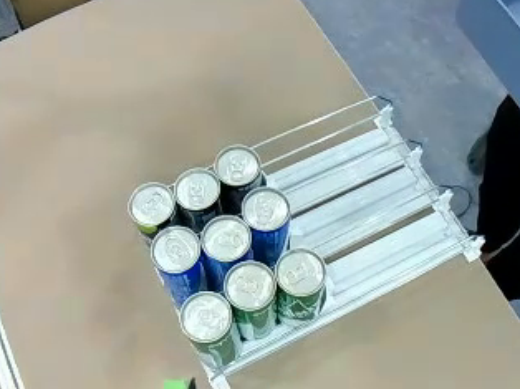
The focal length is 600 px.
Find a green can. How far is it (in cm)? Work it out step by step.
Location: (300, 270)
Opposite edges: (277, 287), (325, 287)
Span in pixels = 325 - 277 = 48 px
True span ≈ 4.8 cm
Distance = focal length * true span / span in pixels = 600 * 4.8 / 48 = 60.0 cm
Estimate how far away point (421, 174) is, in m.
0.807
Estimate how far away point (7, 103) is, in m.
0.800
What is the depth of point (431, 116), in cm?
195.2
